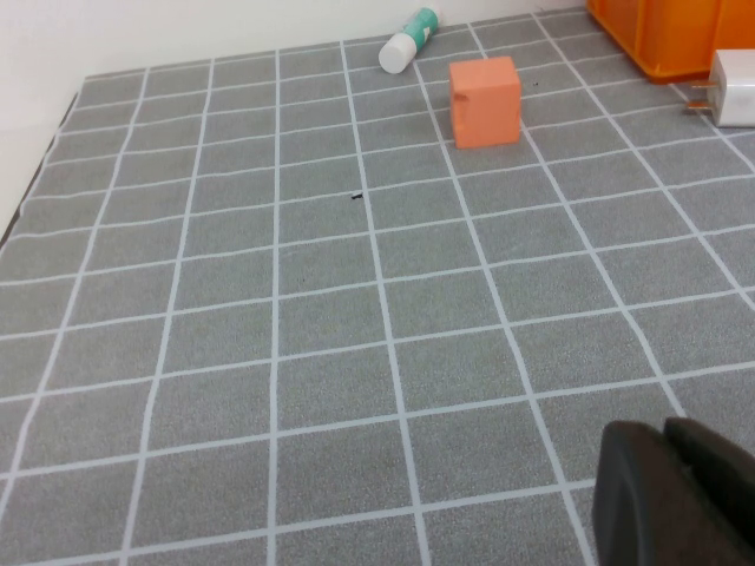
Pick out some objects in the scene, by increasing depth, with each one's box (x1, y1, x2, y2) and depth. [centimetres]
- orange block: [449, 57, 521, 149]; 41.5 cm
- orange plastic bin: [587, 0, 755, 83]; 44.4 cm
- white and teal bottle: [379, 7, 440, 74]; 54.5 cm

